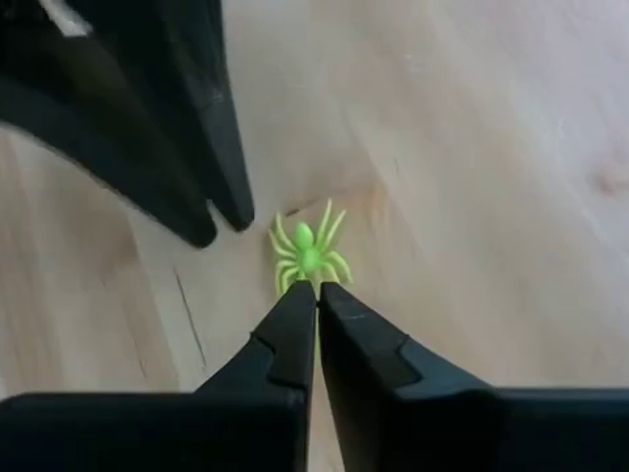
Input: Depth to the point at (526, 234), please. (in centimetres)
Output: 12 centimetres
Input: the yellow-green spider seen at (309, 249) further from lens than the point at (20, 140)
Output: no
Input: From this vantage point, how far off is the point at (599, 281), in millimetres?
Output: 119 millimetres
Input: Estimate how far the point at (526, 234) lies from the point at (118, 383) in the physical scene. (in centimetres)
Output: 14 centimetres
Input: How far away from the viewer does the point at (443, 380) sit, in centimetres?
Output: 6 centimetres
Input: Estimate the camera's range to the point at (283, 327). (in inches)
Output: 3 inches
